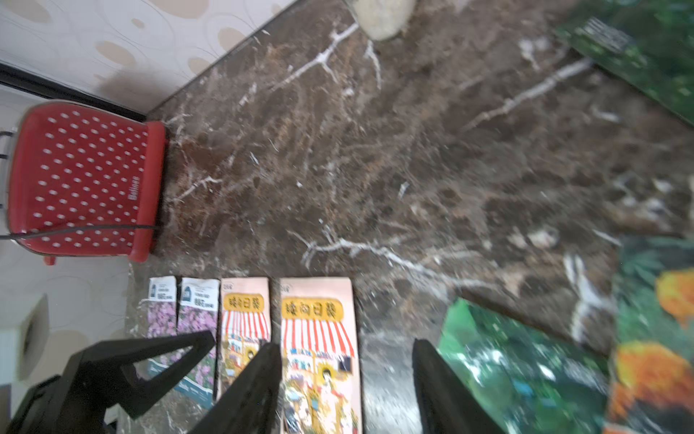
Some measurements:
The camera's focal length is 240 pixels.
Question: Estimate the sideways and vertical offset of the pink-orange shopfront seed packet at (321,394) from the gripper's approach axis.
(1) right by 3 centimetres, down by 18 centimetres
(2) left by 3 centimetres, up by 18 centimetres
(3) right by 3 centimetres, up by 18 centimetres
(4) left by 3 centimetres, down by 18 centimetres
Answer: 4

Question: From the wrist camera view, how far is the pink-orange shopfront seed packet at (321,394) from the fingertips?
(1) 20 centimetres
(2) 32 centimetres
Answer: 1

